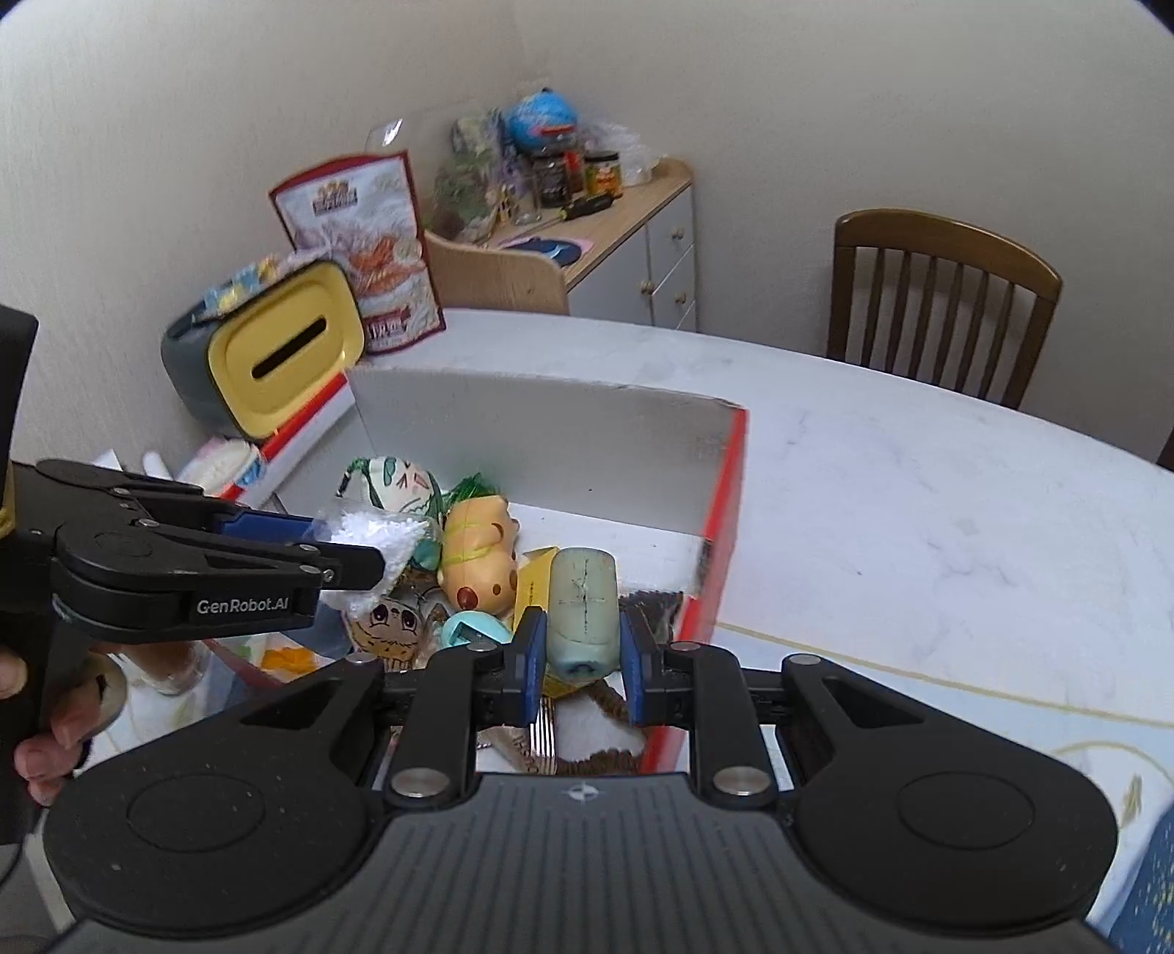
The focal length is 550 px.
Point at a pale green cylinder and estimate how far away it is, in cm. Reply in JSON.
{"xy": [582, 613], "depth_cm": 14.3}
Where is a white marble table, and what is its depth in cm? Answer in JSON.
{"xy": [954, 529], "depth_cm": 32.4}
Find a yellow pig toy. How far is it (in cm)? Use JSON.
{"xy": [481, 561], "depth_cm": 30.7}
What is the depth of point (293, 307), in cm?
45.9
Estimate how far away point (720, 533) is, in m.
0.227
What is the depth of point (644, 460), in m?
0.324
